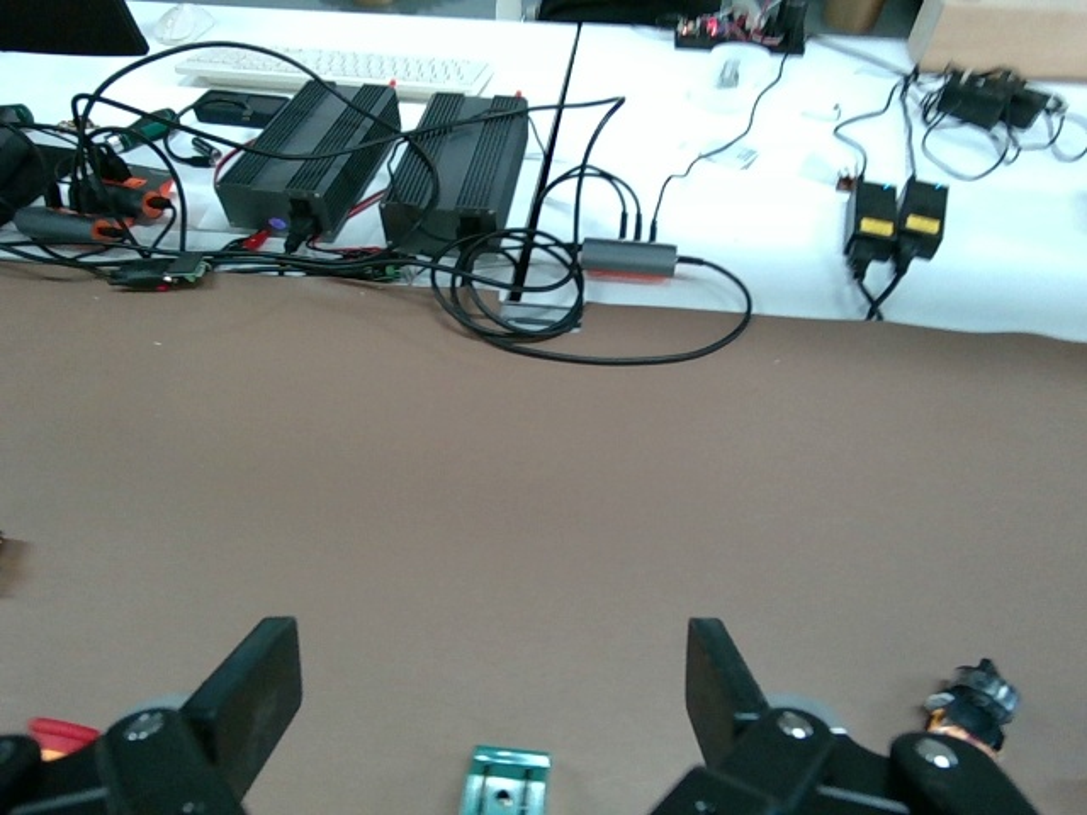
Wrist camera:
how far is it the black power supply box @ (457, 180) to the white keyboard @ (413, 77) About 34.8 cm
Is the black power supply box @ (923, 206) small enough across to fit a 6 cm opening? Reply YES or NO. YES
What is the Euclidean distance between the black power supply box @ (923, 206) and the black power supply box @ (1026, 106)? About 31.1 cm
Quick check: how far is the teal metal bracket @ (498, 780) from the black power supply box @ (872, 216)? About 65.0 cm
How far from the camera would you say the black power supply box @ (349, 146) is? About 72.2 cm
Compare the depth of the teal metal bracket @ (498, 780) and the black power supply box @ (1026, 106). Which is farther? The black power supply box
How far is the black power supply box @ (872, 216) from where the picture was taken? About 69.3 cm
